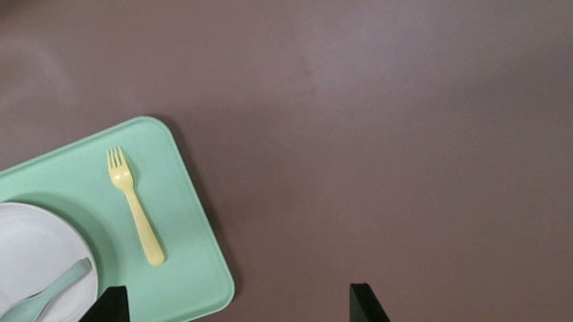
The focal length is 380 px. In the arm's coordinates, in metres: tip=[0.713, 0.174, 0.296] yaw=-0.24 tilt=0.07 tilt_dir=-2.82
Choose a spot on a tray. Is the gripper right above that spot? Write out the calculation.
Tray: pixel (66, 180)
Spot straight below the gripper: (267, 164)
Error right in the image ≈ -0.252 m
Error up in the image ≈ -0.018 m
Image right, in the arm's axes = (cos(yaw), sin(yaw)) = (cos(-0.24), sin(-0.24)) = (0.971, -0.238)
Image up, in the arm's axes = (-sin(yaw), cos(yaw)) = (0.238, 0.971)
Move = error right × image right + error up × image up = -0.252 × (0.971, -0.238) + (-0.018) × (0.238, 0.971) = (-0.249, 0.042) m
New position = tip + move = (0.713, 0.174) + (-0.249, 0.042) = (0.464, 0.216) m
Distance to move = √((-0.249)² + 0.042²) = 0.253 m
Lined up (within 0.02 m)? 0.253 ≥ 0.02, so no
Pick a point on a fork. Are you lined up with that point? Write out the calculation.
Fork: pixel (120, 175)
Spot straight below the gripper: (267, 164)
Error right in the image ≈ -0.179 m
Error up in the image ≈ -0.011 m
Image right, in the arm's axes = (cos(yaw), sin(yaw)) = (cos(-0.24), sin(-0.24)) = (0.971, -0.238)
Image up, in the arm's axes = (-sin(yaw), cos(yaw)) = (0.238, 0.971)
Move = error right × image right + error up × image up = -0.179 × (0.971, -0.238) + (-0.011) × (0.238, 0.971) = (-0.176, 0.032) m
New position = tip + move = (0.713, 0.174) + (-0.176, 0.032) = (0.537, 0.206) m
Distance to move = √((-0.176)² + 0.032²) = 0.179 m
Lined up (within 0.02 m)? 0.179 ≥ 0.02, so no
